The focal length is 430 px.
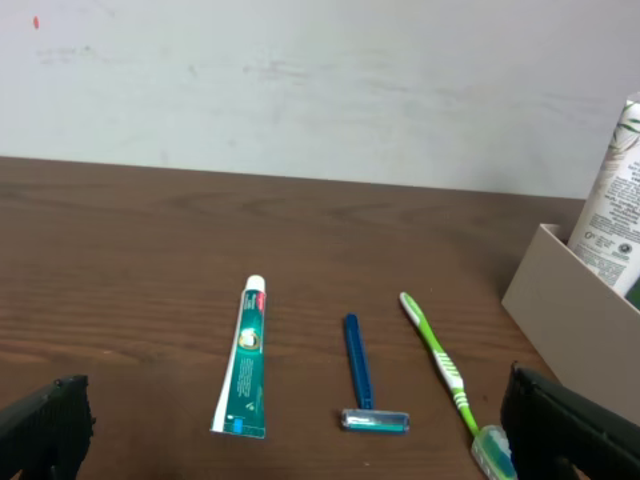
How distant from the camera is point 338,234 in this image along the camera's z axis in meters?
0.505

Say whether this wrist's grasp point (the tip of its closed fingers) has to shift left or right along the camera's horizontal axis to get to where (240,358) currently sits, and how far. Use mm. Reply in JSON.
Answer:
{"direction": "left", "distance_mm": 49}

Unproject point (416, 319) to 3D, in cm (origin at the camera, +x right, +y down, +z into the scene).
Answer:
(8.3, 6.9, 38.1)

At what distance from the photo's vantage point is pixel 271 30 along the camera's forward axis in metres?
0.511

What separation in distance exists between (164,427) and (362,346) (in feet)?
0.511

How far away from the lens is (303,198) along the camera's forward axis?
570 millimetres

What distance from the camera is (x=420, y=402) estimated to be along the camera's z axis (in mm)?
316

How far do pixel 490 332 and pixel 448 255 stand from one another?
0.411 ft

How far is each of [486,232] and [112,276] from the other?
1.460 feet

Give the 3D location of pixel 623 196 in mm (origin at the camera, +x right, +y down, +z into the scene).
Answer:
(219, -31, 328)

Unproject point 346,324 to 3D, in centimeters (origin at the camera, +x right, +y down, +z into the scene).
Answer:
(2.1, 7.0, 36.2)

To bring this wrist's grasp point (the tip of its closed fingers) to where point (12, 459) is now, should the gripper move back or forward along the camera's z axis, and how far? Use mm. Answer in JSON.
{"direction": "back", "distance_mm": 29}

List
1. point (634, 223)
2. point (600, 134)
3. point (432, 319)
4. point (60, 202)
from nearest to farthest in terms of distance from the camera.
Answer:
point (634, 223), point (432, 319), point (60, 202), point (600, 134)

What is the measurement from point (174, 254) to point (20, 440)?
36.3 centimetres

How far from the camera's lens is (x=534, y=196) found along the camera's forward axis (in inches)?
27.84

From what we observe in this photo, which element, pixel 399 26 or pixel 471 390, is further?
pixel 399 26

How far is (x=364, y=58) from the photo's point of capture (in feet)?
1.800

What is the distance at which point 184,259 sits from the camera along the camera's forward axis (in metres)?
0.415

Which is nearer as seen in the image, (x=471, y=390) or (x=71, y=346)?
(x=71, y=346)

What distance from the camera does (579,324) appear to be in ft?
1.119

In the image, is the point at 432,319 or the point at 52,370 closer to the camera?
the point at 52,370

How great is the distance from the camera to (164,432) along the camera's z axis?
0.258 m

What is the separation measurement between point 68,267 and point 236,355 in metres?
0.190

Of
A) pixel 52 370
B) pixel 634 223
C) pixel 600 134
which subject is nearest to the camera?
pixel 52 370

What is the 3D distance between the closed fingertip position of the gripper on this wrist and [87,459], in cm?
20.9

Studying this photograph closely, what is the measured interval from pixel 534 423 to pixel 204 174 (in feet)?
1.818

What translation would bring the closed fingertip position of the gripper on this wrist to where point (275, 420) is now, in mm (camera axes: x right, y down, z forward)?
(-22, 84, 186)
